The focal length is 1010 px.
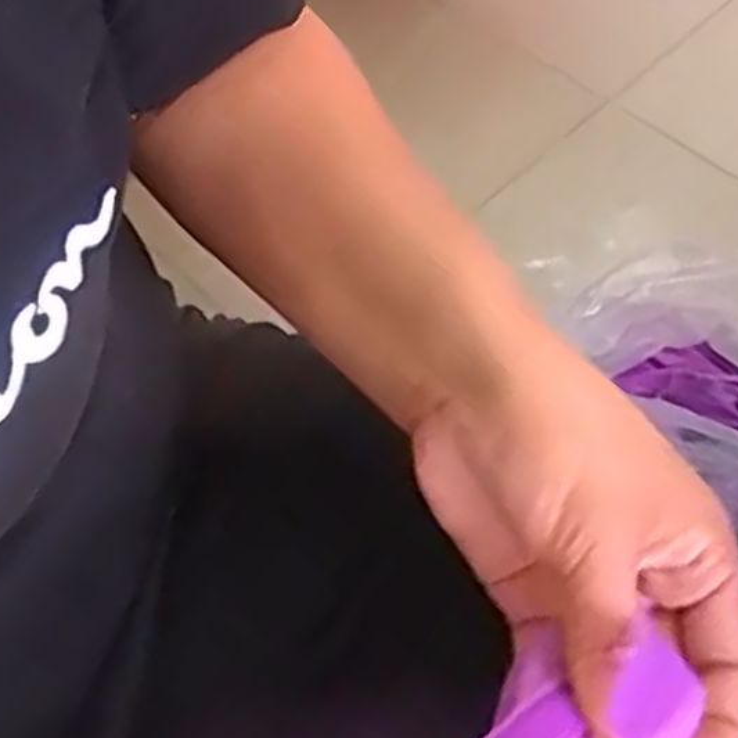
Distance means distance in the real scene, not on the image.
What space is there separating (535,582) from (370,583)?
0.689 feet

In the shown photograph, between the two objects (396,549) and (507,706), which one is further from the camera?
(396,549)

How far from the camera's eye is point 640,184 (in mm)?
1416

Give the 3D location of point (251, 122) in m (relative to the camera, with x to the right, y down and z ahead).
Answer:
(-0.041, -0.086, 0.345)

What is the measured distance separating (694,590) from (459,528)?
6.9 centimetres

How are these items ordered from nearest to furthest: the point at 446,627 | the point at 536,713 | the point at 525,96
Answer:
the point at 536,713 < the point at 446,627 < the point at 525,96

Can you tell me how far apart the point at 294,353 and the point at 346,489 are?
0.071m

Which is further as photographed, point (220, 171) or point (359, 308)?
point (220, 171)

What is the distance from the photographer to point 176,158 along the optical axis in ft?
1.245

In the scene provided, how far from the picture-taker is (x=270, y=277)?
0.364 m

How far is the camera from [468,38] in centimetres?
163.0

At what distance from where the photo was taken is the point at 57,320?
0.262m

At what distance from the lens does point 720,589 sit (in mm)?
288

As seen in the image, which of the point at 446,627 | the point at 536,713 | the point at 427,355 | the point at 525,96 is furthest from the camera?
the point at 525,96

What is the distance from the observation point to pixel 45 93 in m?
0.234

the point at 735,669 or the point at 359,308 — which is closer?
the point at 735,669

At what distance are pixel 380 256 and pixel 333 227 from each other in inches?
0.93

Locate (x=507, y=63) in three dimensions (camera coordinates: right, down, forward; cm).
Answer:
(22.5, -49.8, 158.6)

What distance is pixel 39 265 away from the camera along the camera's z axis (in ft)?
0.840

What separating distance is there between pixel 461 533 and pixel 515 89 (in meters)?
1.377

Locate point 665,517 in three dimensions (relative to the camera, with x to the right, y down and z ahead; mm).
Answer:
(82, 40, 284)

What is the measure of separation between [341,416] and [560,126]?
113.2 cm

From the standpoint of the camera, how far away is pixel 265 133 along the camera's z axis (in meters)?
0.345
